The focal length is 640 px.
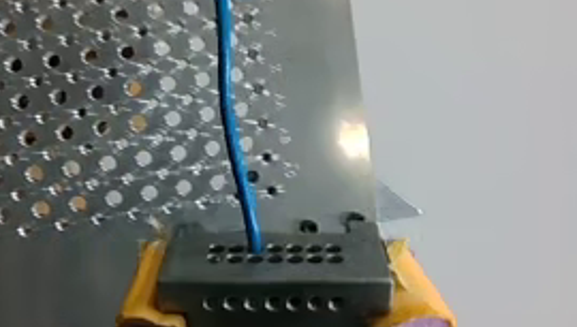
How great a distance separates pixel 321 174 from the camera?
381mm

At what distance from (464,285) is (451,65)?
14.6 cm

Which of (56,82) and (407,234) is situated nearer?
(56,82)

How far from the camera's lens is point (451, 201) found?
1.390 ft

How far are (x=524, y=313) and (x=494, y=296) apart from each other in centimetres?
2.7

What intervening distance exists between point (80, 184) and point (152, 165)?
1.63 inches

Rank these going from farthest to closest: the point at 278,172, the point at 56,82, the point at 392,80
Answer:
the point at 392,80, the point at 278,172, the point at 56,82

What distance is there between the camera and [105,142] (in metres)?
0.36

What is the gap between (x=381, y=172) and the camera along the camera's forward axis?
0.41 m

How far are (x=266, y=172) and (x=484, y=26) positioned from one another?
0.552ft

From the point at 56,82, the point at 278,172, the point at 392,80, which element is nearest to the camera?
the point at 56,82

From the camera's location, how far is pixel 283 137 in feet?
1.23

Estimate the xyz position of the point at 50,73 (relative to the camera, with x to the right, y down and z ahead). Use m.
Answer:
(-0.131, -0.049, 0.350)

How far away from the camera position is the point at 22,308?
0.35 m

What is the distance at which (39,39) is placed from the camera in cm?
34.8

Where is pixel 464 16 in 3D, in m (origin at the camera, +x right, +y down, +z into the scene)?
(0.110, -0.092, 0.409)

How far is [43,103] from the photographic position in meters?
0.35

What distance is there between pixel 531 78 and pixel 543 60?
0.01m

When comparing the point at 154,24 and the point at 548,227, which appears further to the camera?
the point at 548,227

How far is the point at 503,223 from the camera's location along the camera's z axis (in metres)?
0.43

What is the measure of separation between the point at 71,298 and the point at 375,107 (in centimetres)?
21.3

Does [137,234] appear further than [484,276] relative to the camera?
No

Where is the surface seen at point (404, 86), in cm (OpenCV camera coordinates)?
(7.3, -4.8, 40.6)
